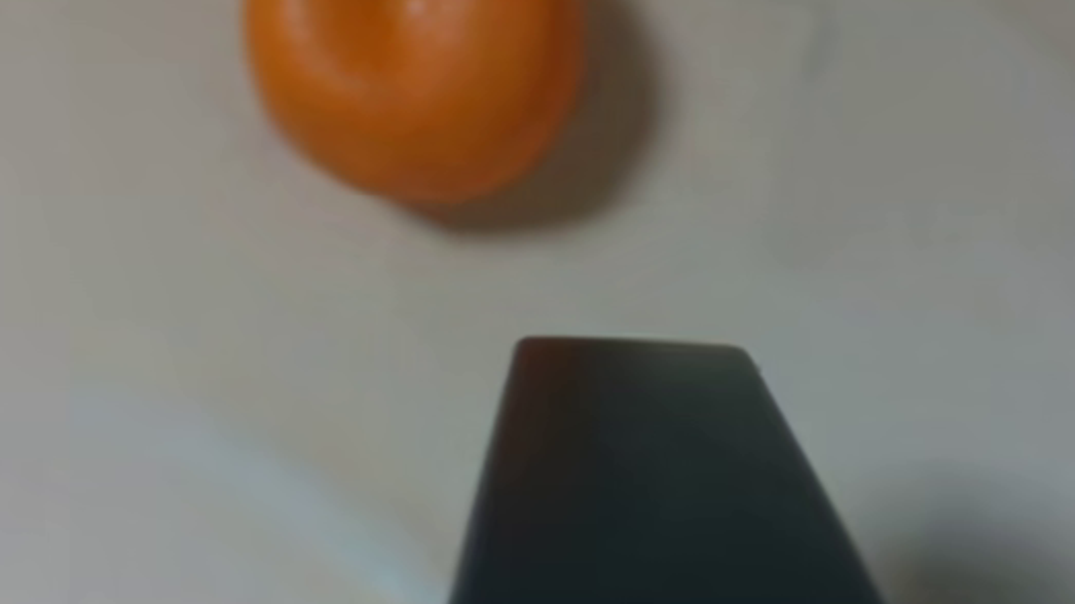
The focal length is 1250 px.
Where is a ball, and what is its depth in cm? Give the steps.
Pixel: (418, 62)
Opposite edges: (251, 70), (582, 70)
Apparent size = 582 − 251 = 331 px
True size ≈ 7.1 cm
Distance from the camera = focal length × true size / apparent size = 1250 × 7.1 / 331 = 26.8 cm
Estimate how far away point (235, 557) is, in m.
0.31
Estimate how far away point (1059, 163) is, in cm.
29.8
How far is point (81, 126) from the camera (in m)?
0.31
